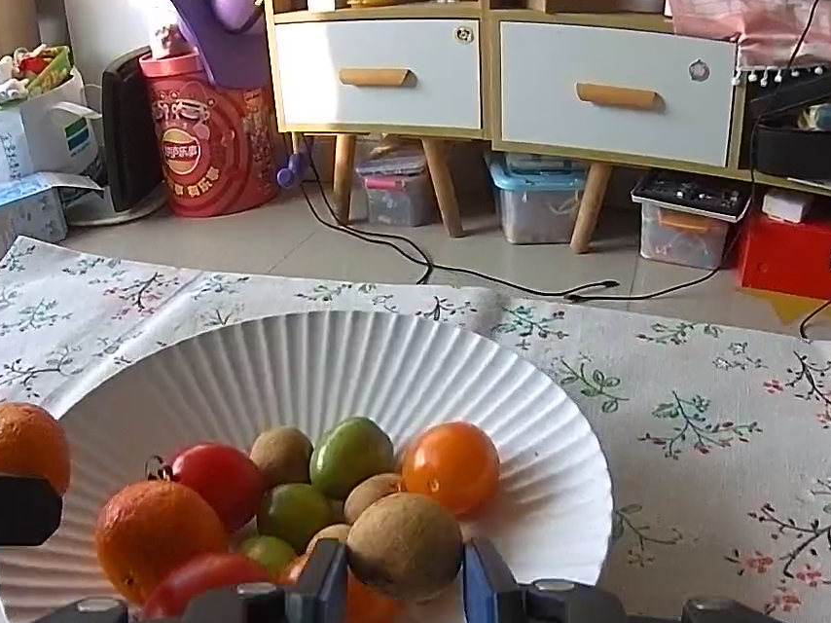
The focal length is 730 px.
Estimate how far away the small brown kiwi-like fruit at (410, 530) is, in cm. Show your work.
Physical size ≈ 2.0 cm
Edge pixels: (390, 595), (421, 495)
Size in pixels = √((421 − 390)² + (595 − 495)²) = 105 px
Distance = focal length × physical size / size in pixels = 730 × 2.0 / 105 = 13.9 cm
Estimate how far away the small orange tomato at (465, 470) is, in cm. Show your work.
Physical size ≈ 3.2 cm
Edge pixels: (412, 443), (496, 487)
Size in pixels = √((496 − 412)² + (487 − 443)²) = 95 px
Distance = focal length × physical size / size in pixels = 730 × 3.2 / 95 = 24.6 cm
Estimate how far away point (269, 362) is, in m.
0.31
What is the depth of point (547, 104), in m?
1.04
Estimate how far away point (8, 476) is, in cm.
15.8
